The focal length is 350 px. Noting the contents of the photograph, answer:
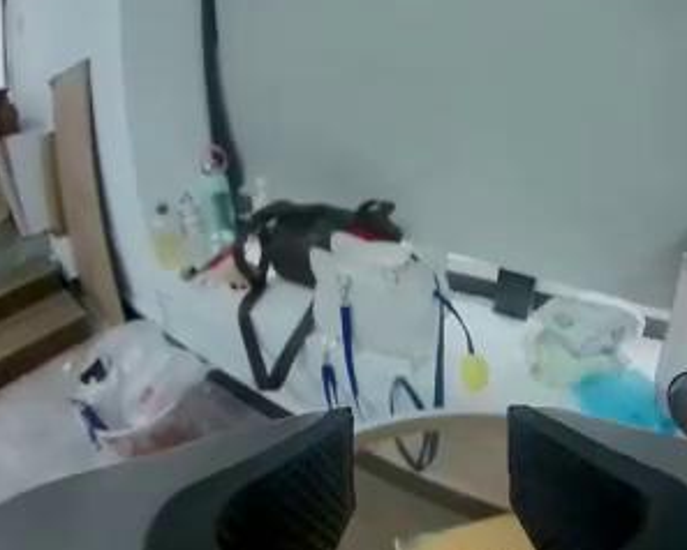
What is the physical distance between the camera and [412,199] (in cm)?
67.5

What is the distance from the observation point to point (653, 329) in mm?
444

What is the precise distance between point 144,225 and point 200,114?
351 mm

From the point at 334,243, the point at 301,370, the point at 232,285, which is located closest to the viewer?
the point at 334,243

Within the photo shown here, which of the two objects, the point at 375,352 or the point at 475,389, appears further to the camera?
the point at 375,352

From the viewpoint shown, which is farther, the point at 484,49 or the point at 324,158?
the point at 324,158

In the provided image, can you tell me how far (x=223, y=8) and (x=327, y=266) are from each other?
0.813m

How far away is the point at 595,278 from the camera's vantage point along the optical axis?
0.494m

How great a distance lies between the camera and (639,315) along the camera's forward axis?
1.472 feet

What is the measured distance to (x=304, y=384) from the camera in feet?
2.472

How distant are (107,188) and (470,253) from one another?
45.31 inches

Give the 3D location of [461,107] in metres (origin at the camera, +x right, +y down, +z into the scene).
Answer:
(0.195, -0.290, 0.533)

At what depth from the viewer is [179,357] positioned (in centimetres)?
77.1

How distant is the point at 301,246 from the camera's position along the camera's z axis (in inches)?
31.44

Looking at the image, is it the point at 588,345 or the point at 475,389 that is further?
the point at 475,389

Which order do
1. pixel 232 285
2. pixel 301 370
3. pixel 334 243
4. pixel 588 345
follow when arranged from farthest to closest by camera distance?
pixel 232 285 → pixel 301 370 → pixel 334 243 → pixel 588 345

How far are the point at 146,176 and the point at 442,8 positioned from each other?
836 mm

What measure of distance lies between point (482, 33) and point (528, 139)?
0.196 m

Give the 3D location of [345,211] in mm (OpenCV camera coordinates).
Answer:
(3, -133, 734)

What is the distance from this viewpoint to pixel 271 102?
0.822 meters

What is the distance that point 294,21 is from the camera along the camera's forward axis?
682 mm

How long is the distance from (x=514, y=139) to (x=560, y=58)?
0.496ft

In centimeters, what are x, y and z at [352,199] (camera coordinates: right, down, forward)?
(1.8, -16.8, 77.5)
